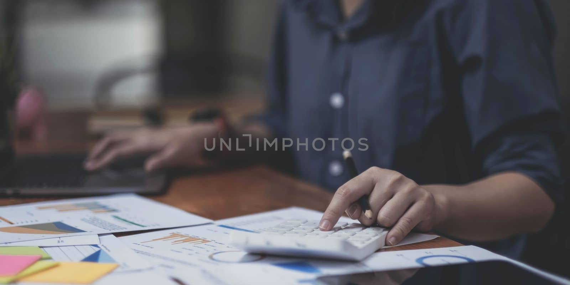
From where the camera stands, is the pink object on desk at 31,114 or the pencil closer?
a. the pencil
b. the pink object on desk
a.
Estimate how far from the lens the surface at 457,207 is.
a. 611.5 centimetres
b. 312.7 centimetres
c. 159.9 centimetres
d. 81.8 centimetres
d.
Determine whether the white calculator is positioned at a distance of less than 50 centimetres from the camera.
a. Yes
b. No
b.
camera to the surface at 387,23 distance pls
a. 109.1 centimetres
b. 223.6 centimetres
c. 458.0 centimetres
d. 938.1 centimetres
a.
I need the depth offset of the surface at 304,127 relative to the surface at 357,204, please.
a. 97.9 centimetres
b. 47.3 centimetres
b.
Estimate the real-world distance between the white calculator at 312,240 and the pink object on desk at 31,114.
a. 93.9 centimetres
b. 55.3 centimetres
a.
